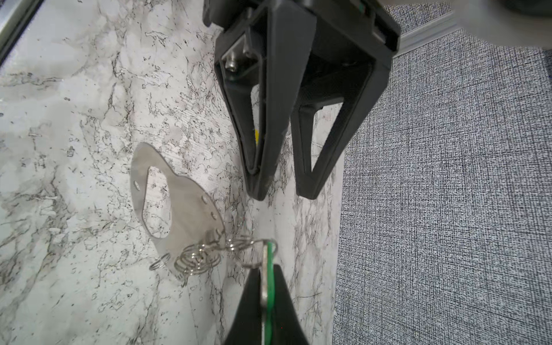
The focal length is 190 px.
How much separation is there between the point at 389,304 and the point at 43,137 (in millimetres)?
731

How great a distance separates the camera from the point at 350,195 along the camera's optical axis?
2.169 feet

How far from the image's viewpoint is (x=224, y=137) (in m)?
0.35

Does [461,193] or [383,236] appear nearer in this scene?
[461,193]

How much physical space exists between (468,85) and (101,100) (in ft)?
2.67

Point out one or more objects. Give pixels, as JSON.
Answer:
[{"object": "tangled wire rings", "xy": [197, 256]}]

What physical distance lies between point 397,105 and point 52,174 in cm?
81.9

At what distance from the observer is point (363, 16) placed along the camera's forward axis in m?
0.09

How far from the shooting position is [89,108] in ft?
0.75

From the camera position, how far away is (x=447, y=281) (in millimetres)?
446

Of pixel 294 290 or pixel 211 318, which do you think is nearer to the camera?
pixel 211 318

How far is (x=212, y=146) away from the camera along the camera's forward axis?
0.34 meters

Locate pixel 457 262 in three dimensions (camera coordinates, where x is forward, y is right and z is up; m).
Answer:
(0.444, 0.437, -0.210)

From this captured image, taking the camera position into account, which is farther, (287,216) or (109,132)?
(287,216)

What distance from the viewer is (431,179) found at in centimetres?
52.3

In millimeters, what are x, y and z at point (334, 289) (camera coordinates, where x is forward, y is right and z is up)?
(559, 194, -337)

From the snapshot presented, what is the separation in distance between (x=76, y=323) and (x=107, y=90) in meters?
0.25

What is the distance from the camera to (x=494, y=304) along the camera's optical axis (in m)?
0.39
